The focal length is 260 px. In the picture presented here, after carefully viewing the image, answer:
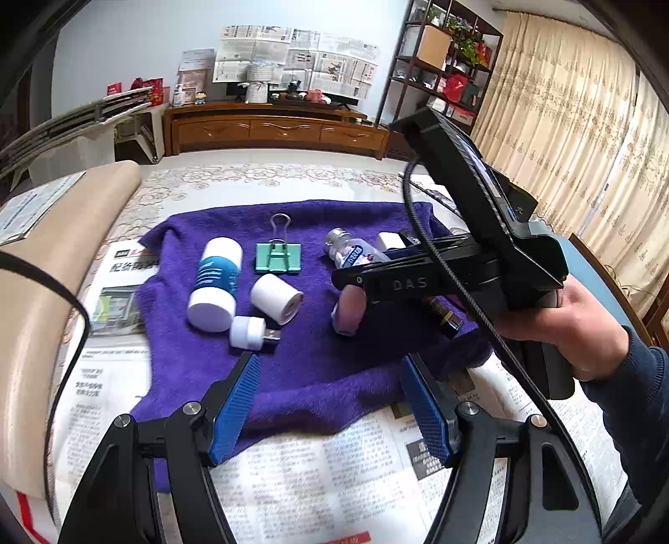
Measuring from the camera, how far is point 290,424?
0.133 meters

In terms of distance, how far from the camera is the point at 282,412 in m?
0.124

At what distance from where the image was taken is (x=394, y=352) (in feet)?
0.656

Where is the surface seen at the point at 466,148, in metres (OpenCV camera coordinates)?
(0.074, -0.078, 0.110)

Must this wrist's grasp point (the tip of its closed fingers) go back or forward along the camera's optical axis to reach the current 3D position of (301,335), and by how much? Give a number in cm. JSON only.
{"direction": "forward", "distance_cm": 6.4}

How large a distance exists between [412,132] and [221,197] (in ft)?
0.979

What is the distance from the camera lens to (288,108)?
1547 mm

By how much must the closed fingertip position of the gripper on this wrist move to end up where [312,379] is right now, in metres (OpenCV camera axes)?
(-0.012, 0.026, 0.040)

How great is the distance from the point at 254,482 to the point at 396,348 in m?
0.148

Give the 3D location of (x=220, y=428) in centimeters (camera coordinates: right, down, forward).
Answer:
(-3.5, 4.4, 6.9)

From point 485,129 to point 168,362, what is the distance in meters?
3.045

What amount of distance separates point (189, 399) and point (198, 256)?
0.147m

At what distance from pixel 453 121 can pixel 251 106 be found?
1.942m

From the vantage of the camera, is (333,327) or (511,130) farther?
(511,130)

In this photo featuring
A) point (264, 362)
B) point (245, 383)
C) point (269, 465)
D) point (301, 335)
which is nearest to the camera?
point (245, 383)

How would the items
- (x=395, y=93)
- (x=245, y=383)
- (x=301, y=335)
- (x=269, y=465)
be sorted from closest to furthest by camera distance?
(x=245, y=383) → (x=269, y=465) → (x=301, y=335) → (x=395, y=93)

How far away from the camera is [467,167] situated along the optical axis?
0.341 ft

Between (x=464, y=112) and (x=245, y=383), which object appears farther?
(x=464, y=112)

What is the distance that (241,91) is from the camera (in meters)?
1.410

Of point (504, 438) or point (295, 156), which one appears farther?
point (295, 156)

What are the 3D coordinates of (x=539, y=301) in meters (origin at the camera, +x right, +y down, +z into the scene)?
(0.112, 0.006, 0.104)

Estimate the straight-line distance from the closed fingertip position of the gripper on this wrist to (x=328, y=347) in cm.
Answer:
6.3

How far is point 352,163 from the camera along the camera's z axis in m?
1.818

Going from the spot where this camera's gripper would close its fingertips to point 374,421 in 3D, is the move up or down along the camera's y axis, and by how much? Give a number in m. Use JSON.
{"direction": "down", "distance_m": 0.056}

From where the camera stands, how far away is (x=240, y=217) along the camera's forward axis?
249mm

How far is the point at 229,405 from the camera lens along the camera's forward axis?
7.9 centimetres

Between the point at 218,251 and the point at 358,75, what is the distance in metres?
2.216
